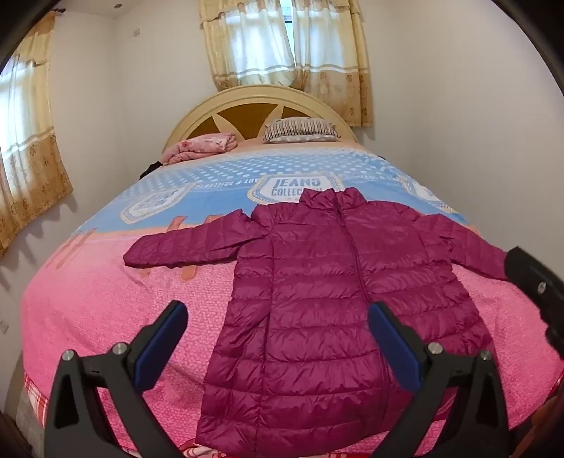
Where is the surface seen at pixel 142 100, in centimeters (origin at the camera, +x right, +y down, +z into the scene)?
(-135.1, -141.9, 154.2)

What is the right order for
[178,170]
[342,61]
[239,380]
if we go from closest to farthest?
[239,380] → [178,170] → [342,61]

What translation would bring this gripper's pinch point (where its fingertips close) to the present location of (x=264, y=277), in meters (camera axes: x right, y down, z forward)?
(-0.018, 0.025, 0.218)

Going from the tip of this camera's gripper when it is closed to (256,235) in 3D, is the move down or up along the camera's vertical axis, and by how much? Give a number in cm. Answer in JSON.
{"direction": "up", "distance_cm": 4.5}

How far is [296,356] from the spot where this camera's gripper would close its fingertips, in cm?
15.7

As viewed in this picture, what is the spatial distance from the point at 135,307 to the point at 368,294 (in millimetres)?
407

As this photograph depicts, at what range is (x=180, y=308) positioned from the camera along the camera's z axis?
0.10 m

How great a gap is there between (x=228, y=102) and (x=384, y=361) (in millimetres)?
2018

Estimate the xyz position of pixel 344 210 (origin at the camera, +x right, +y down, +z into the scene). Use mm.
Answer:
(174, -74, 524)

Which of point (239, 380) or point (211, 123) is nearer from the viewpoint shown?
point (239, 380)

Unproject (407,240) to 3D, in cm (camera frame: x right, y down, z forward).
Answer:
(26.6, 0.1, 37.9)

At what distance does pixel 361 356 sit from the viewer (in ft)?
0.73

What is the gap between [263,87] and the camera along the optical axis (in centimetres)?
152.6

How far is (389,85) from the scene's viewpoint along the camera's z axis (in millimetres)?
1434

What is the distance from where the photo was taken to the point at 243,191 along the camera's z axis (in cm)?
73.7

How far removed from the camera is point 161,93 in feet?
5.02

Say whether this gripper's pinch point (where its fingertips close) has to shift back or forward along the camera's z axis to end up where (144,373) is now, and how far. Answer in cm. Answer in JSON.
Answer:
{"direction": "back", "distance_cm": 7.3}

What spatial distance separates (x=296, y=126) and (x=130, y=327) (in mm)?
1648

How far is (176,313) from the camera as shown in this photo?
9.3 cm

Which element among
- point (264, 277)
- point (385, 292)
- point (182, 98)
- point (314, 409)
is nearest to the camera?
point (314, 409)

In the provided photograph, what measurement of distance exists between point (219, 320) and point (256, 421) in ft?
0.53

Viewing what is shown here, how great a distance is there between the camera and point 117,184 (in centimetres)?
175.4

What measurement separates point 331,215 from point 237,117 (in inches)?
63.87

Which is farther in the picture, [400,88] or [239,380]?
[400,88]

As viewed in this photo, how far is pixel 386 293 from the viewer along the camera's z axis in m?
0.29

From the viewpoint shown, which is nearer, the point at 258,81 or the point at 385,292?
the point at 385,292

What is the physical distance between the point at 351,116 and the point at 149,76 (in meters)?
2.03
